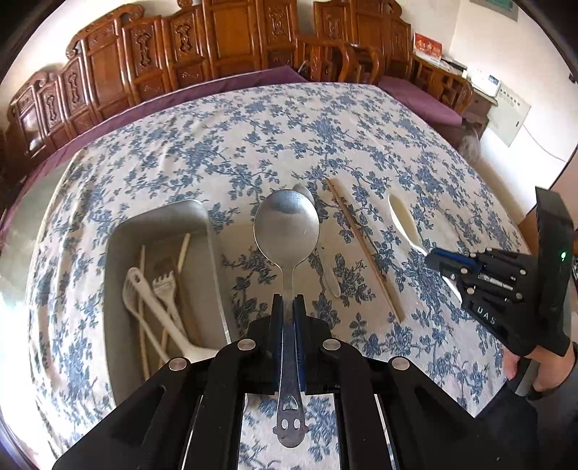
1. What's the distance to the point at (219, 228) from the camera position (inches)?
Roughly 10.1 in.
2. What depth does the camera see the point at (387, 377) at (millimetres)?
Maybe 62 mm.
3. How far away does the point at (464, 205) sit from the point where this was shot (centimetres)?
29.4 cm from the camera.
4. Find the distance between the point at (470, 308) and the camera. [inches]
Looks like 5.2 in.
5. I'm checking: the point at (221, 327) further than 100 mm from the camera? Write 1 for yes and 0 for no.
1
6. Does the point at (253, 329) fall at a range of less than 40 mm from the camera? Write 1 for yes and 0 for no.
0
